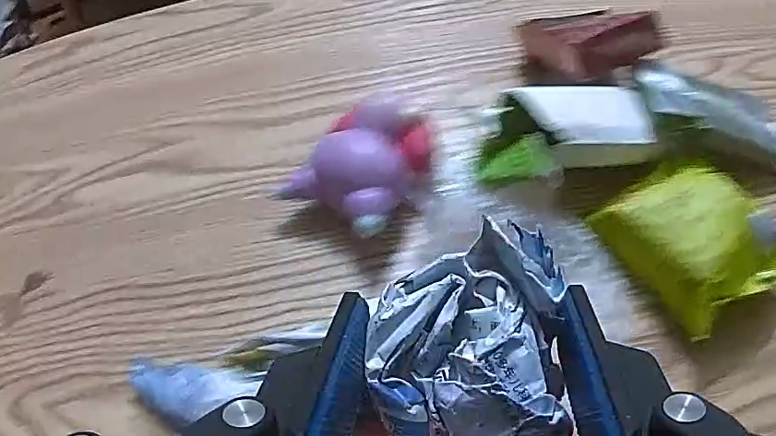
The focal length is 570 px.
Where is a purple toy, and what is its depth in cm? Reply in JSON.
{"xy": [370, 162], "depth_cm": 25.5}
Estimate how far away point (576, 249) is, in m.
0.231
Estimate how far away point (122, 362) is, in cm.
21.6
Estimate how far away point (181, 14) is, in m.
0.425
